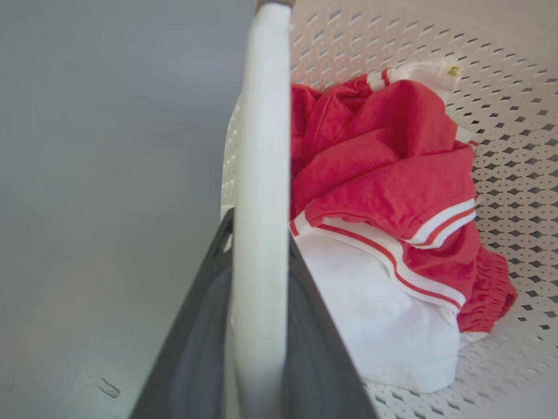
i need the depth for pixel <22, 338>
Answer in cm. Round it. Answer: ~15 cm
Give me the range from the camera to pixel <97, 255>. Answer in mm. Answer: ~167 mm
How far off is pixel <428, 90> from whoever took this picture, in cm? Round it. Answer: ~18 cm
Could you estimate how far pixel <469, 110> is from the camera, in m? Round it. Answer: ~0.23 m
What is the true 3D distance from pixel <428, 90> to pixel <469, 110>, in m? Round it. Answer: ~0.08 m
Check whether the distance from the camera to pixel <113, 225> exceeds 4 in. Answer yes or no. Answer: Yes
